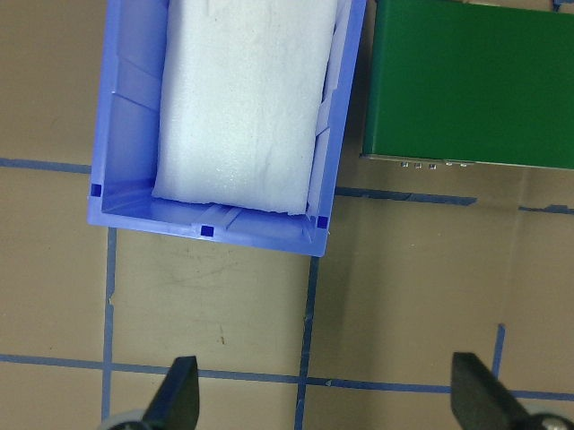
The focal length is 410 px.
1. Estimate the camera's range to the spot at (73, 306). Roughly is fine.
49 centimetres
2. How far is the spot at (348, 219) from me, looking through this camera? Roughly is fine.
48 centimetres
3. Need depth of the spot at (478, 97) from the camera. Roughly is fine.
40 centimetres
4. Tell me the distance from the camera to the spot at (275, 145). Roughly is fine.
44 centimetres
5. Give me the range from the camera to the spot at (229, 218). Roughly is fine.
40 centimetres
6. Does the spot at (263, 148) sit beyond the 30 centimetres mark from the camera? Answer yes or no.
yes
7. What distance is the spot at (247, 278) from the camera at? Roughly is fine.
49 centimetres
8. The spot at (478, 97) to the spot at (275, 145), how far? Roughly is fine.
21 centimetres
